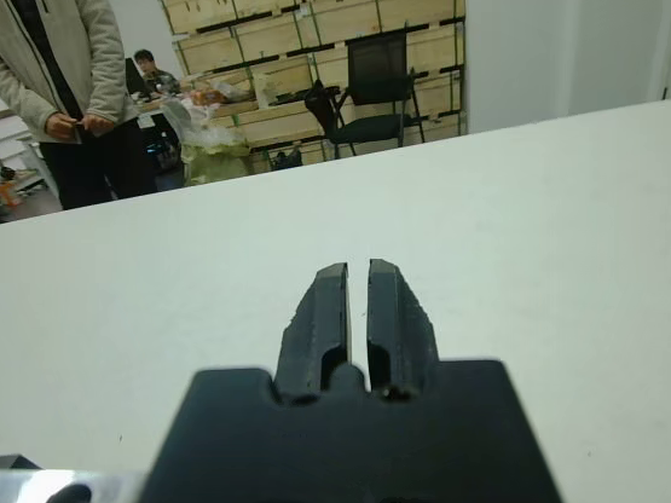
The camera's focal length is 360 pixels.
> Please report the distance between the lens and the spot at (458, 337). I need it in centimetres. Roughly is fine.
I'd estimate 21 cm.
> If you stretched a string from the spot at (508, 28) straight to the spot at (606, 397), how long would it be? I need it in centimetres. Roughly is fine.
About 290 cm, straight-line.
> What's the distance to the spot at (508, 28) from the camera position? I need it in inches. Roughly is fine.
That's 95 in.
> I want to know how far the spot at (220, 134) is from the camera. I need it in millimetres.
The camera is 2733 mm from the spot at (220, 134).
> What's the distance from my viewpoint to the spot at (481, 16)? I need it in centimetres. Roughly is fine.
Roughly 240 cm from the viewpoint.
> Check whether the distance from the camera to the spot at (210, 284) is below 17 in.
Yep
